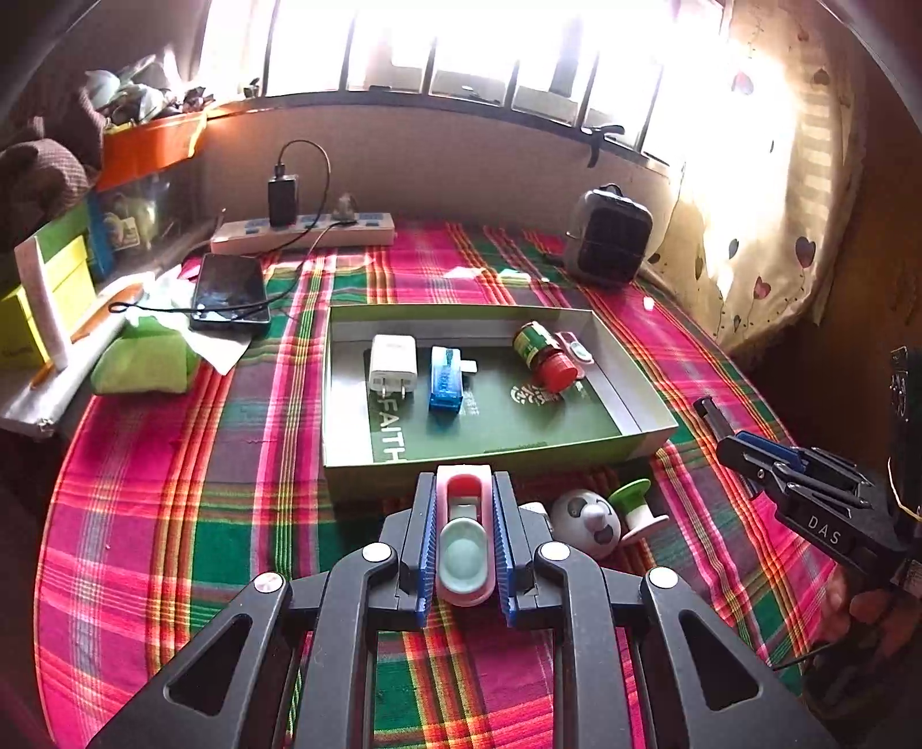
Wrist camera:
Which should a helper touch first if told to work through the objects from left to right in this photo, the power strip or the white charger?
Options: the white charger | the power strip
the power strip
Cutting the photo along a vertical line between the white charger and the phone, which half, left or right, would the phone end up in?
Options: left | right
left
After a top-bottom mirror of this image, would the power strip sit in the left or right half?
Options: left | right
left
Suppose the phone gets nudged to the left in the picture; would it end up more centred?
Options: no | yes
no
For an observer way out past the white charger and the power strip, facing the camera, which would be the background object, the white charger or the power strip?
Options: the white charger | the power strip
the white charger
